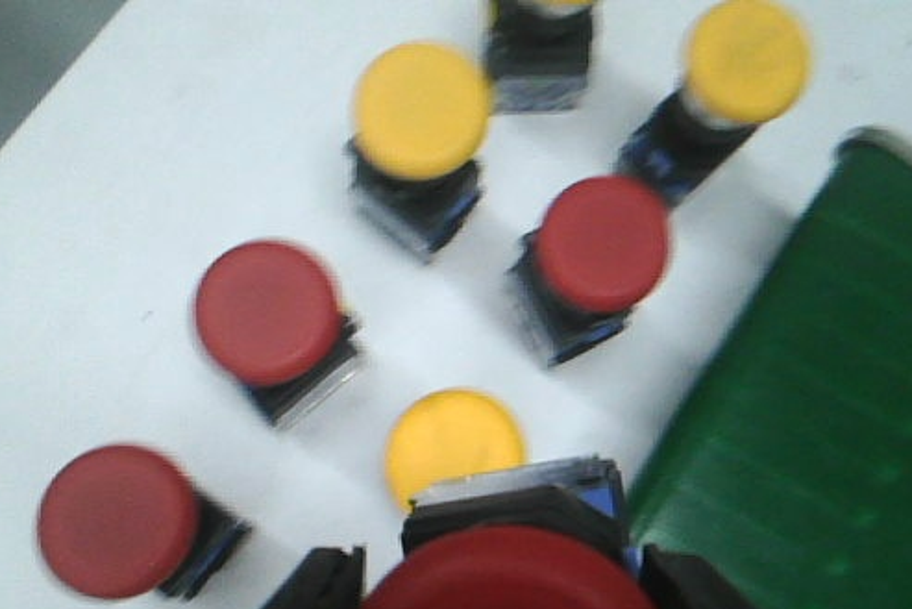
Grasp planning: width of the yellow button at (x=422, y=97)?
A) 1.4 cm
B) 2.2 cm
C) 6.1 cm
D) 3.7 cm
D
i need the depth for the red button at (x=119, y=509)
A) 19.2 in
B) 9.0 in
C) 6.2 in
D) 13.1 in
B
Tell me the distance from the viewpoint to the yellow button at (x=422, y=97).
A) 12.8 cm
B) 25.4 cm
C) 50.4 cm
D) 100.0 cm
B
